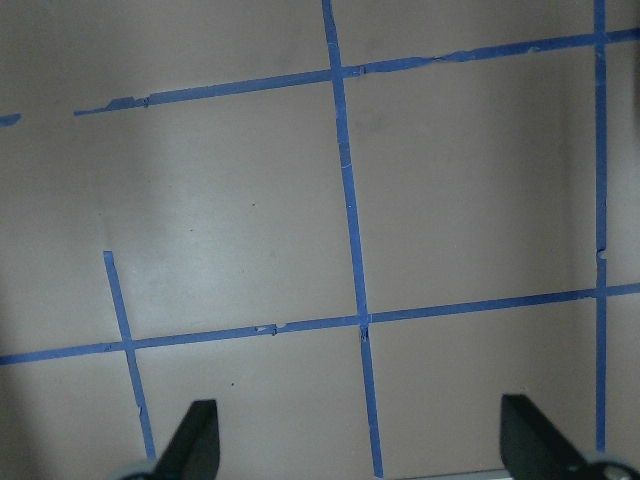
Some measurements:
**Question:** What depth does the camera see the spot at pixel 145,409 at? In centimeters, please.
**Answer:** Roughly 49.7 cm.

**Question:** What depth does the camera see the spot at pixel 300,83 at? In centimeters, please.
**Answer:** Roughly 42.7 cm.

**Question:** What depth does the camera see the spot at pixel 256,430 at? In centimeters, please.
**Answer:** Roughly 49.9 cm.

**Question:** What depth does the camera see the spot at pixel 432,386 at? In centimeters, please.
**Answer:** Roughly 48.5 cm.

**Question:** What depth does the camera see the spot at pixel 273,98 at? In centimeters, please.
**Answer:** Roughly 43.0 cm.

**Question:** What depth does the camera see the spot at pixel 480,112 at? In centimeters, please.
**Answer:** Roughly 42.9 cm.

